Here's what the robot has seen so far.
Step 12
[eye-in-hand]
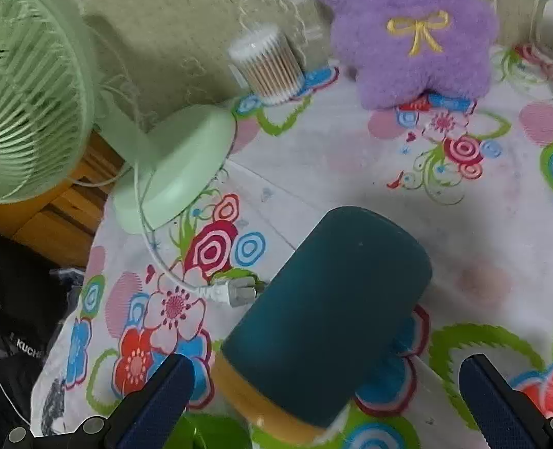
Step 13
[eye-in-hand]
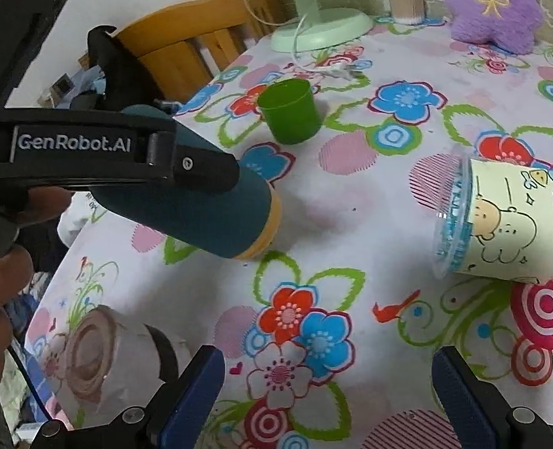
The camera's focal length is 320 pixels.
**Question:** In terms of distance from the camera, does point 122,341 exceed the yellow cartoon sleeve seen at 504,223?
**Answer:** yes

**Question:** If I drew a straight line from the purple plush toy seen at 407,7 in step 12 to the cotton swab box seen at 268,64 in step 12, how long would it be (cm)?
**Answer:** approximately 14.4 cm

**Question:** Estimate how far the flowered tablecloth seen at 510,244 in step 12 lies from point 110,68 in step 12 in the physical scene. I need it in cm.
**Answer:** approximately 43.9 cm

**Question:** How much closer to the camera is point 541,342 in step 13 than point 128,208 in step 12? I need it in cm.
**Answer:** 18.6 cm

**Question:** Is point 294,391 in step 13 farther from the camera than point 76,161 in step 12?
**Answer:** no

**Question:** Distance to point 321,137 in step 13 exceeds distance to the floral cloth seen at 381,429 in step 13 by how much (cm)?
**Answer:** approximately 15.2 cm

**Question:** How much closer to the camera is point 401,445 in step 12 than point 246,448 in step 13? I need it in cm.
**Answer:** 3.2 cm

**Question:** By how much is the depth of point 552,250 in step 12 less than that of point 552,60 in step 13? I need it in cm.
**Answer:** 13.4 cm

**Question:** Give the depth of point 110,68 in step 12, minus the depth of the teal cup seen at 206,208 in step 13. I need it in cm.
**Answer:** 16.7 cm

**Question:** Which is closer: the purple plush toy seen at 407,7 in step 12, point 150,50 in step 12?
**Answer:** the purple plush toy seen at 407,7 in step 12

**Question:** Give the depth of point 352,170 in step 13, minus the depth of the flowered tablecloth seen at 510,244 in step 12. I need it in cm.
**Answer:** 10.2 cm

